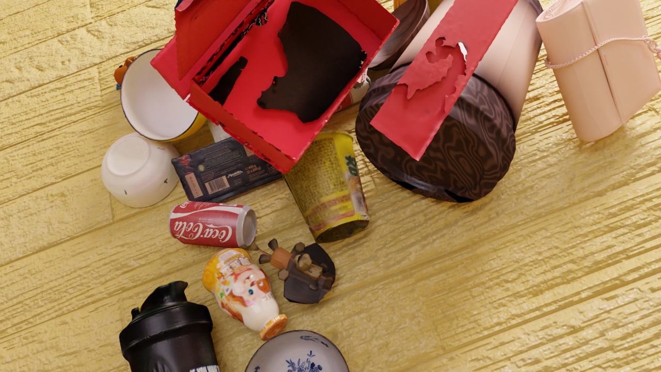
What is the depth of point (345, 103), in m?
0.630
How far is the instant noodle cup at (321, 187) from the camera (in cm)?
55.5
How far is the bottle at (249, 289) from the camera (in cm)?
53.0
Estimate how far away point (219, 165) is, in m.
0.601
